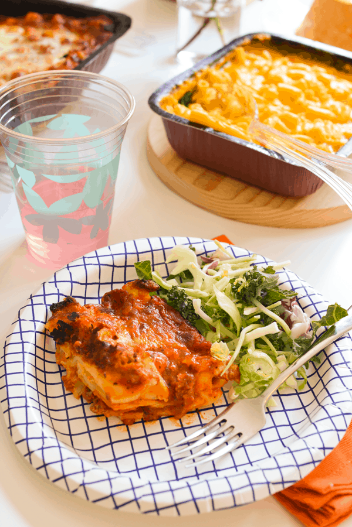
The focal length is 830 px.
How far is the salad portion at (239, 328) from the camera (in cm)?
54.1
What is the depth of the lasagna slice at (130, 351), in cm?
50.3
